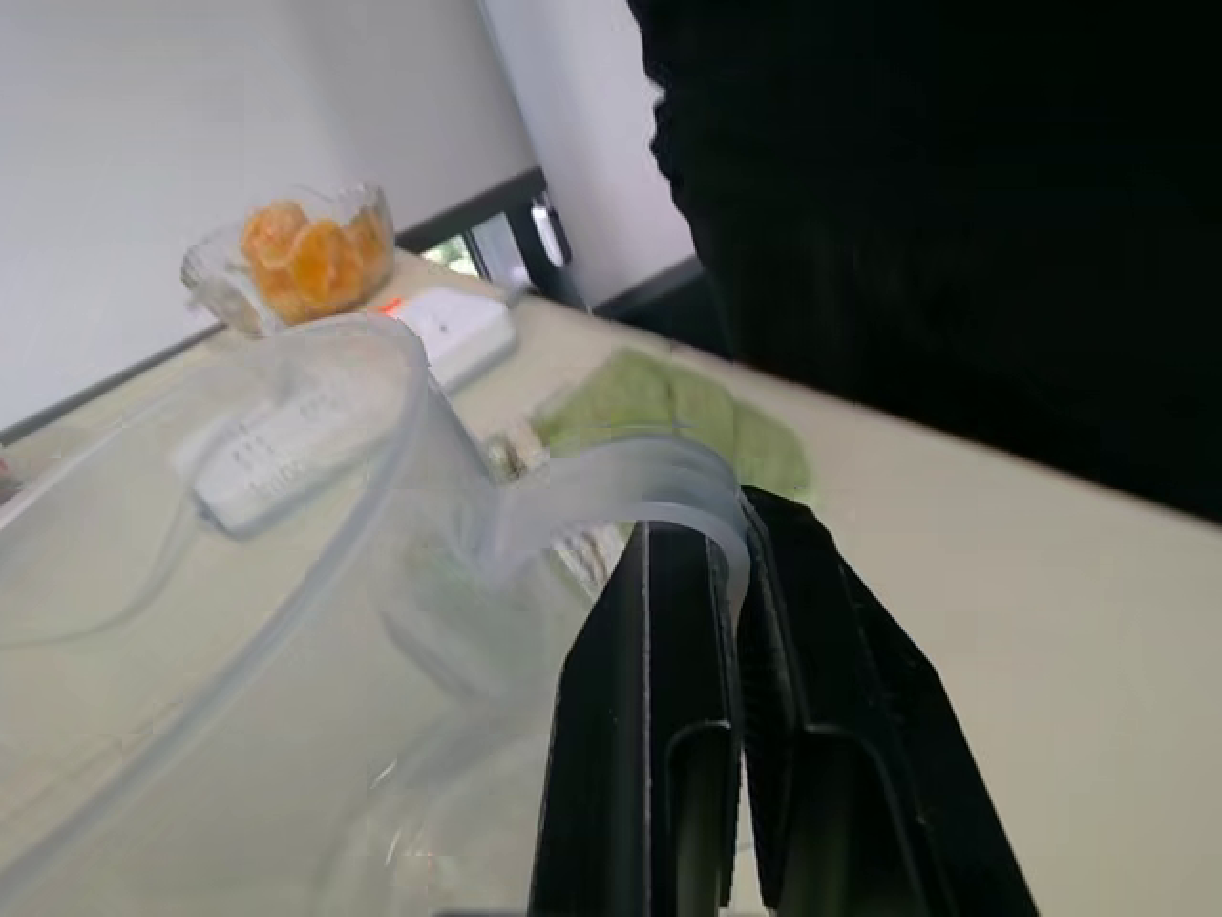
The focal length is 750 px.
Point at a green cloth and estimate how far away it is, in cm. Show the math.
Position in the image: (634, 392)
Opposite edges: (569, 396), (796, 439)
Apparent span = √((796 − 569)² + (439 − 396)²) = 231 px
Actual span ≈ 10.0 cm
Distance from the camera = focal length × actual span ÷ apparent span = 750 × 10.0 ÷ 231 = 32.5 cm
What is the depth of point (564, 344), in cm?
41.3
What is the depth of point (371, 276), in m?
0.574
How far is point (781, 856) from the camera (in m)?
0.064
